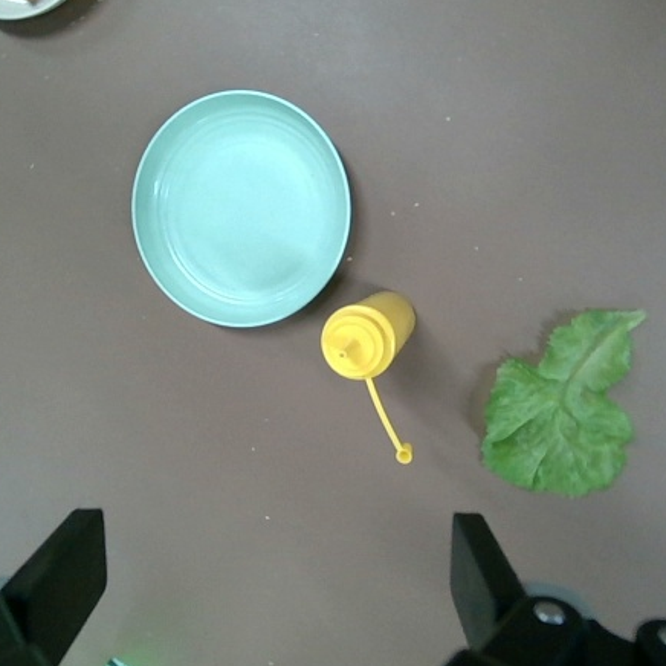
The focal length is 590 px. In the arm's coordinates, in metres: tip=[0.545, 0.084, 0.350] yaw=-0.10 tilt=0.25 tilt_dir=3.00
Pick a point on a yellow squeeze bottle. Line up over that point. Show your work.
Yellow squeeze bottle: pixel (365, 335)
Where the gripper would land: (409, 338)
Error right in the image ≈ -0.011 m
Error up in the image ≈ 0.024 m
Image right, in the arm's axes = (cos(yaw), sin(yaw)) = (cos(-0.10), sin(-0.10)) = (0.995, -0.100)
Image up, in the arm's axes = (-sin(yaw), cos(yaw)) = (0.100, 0.995)
Move = error right · image right + error up · image up = -0.011 · (0.995, -0.100) + 0.024 · (0.100, 0.995) = (-0.009, 0.025) m
Goal = tip + move = (0.545, 0.084) + (-0.009, 0.025) = (0.536, 0.109) m
Distance to move = √((-0.009)² + 0.025²) = 0.027 m
Already lined up (within 0.02 m)? 0.027 ≥ 0.02, so no
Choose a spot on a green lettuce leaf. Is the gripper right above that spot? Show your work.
Green lettuce leaf: pixel (558, 437)
Where the gripper would land: (409, 338)
Error right in the image ≈ 0.121 m
Error up in the image ≈ -0.076 m
Image right, in the arm's axes = (cos(yaw), sin(yaw)) = (cos(-0.10), sin(-0.10)) = (0.995, -0.100)
Image up, in the arm's axes = (-sin(yaw), cos(yaw)) = (0.100, 0.995)
Move = error right · image right + error up · image up = 0.121 · (0.995, -0.100) + (-0.076) · (0.100, 0.995) = (0.113, -0.088) m
Goal = tip + move = (0.545, 0.084) + (0.113, -0.088) = (0.658, -0.004) m
Distance to move = √(0.113² + (-0.088)²) = 0.143 m
Lined up (within 0.02 m)? 0.143 ≥ 0.02, so no
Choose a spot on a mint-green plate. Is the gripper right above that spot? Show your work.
Mint-green plate: pixel (243, 190)
Where the gripper would land: (409, 338)
Error right in the image ≈ -0.145 m
Error up in the image ≈ 0.128 m
Image right, in the arm's axes = (cos(yaw), sin(yaw)) = (cos(-0.10), sin(-0.10)) = (0.995, -0.100)
Image up, in the arm's axes = (-sin(yaw), cos(yaw)) = (0.100, 0.995)
Move = error right · image right + error up · image up = -0.145 · (0.995, -0.100) + 0.128 · (0.100, 0.995) = (-0.131, 0.142) m
Goal = tip + move = (0.545, 0.084) + (-0.131, 0.142) = (0.414, 0.226) m
Distance to move = √((-0.131)² + 0.142²) = 0.193 m
Lined up (within 0.02 m)? 0.193 ≥ 0.02, so no
